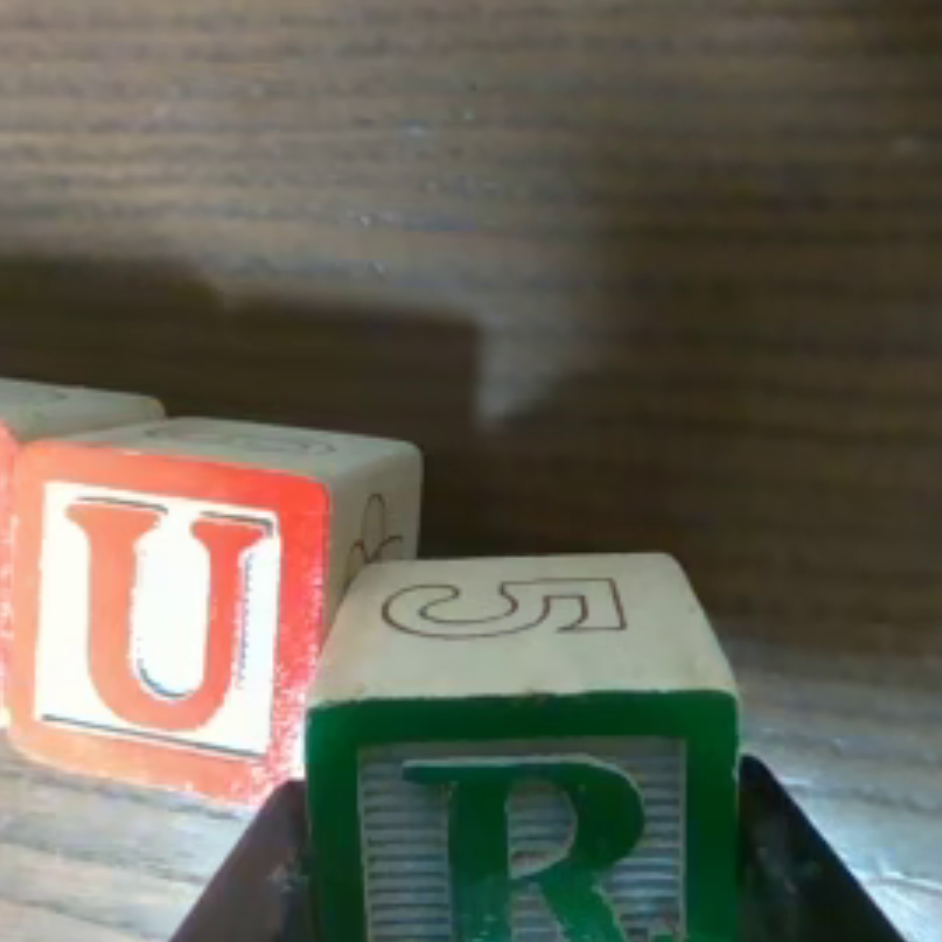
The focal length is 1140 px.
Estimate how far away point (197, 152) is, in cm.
12.6
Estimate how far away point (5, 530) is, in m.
0.103
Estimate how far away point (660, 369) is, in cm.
11.8
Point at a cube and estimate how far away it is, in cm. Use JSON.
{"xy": [523, 702], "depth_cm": 7.7}
